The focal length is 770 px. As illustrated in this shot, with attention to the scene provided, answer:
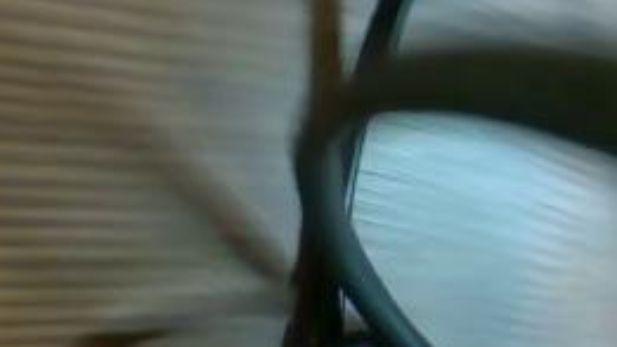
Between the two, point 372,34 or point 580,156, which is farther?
point 580,156

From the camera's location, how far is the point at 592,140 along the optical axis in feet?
0.387

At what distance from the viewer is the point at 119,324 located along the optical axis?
0.269 ft

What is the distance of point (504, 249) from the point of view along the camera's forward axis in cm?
11.4

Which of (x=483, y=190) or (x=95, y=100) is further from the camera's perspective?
(x=483, y=190)

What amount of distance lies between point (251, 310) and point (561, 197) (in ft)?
0.171

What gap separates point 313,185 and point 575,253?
0.052 meters

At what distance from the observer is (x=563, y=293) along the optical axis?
0.124m

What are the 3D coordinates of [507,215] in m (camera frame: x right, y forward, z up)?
(0.027, 0.112, -0.006)

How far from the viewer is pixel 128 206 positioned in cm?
8.0

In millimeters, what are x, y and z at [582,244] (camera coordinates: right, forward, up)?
(42, 123, -11)

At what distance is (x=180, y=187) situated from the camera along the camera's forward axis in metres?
0.083

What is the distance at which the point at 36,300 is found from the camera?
7.6 cm

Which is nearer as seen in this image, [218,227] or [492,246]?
[218,227]

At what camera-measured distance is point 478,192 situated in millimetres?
108

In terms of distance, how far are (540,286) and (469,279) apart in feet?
0.051

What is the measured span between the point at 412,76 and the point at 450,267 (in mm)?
28

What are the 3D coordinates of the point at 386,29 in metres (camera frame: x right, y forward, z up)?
(0.009, 0.093, 0.016)

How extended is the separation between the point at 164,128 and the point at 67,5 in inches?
0.61

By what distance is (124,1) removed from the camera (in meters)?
0.075

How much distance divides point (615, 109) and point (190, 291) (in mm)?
70
